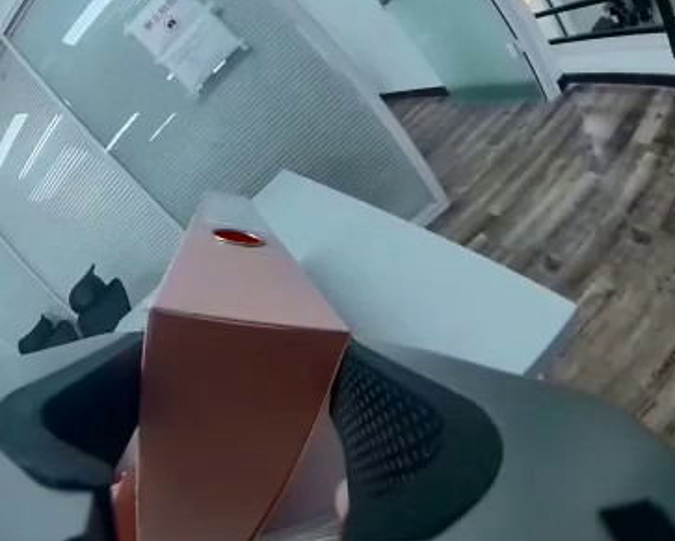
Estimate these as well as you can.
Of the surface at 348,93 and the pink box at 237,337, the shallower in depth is the pink box at 237,337.
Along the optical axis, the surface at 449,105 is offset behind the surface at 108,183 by 1.10 m.
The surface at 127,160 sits 1.02 m from the camera.
